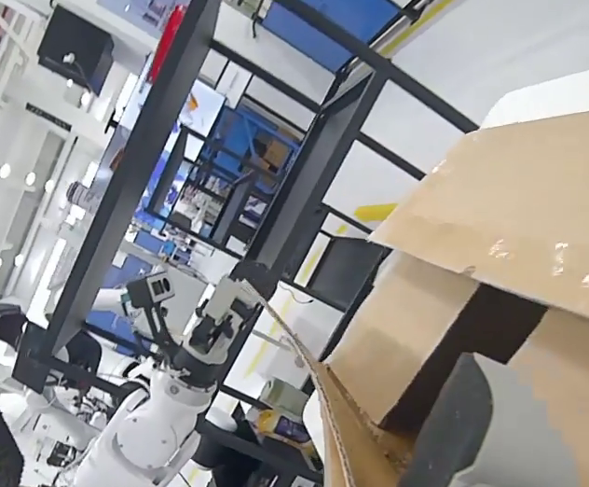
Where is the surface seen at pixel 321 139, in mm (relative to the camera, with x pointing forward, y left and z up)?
(1058, -53, 214)

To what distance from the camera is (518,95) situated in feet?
2.398

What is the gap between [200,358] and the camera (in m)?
0.489

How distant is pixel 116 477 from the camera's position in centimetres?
50.9

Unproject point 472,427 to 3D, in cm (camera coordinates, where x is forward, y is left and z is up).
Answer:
(8.5, -3.4, -3.5)

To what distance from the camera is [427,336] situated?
325mm

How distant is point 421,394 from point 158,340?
0.328 metres

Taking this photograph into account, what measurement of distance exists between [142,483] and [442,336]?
426mm

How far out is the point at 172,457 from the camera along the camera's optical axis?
1.720ft

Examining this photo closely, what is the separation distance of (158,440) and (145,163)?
1.961ft

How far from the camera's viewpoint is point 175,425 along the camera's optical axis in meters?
0.511

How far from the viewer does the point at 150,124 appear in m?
0.837

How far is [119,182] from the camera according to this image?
79.7cm

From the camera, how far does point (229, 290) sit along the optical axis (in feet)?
1.794

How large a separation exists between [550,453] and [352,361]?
31.9 centimetres

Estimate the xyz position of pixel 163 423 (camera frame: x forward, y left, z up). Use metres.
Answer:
(0.507, 0.158, -0.219)

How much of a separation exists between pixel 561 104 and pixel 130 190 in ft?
2.295
